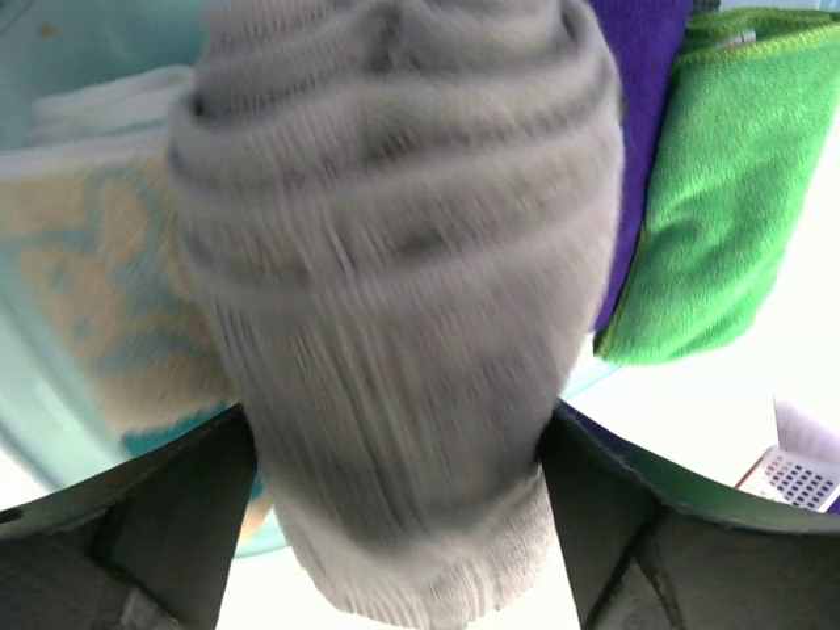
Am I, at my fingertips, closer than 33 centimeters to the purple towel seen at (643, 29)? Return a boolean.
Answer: True
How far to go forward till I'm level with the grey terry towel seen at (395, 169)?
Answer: 10 millimeters.
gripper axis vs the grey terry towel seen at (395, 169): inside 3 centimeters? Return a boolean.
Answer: False
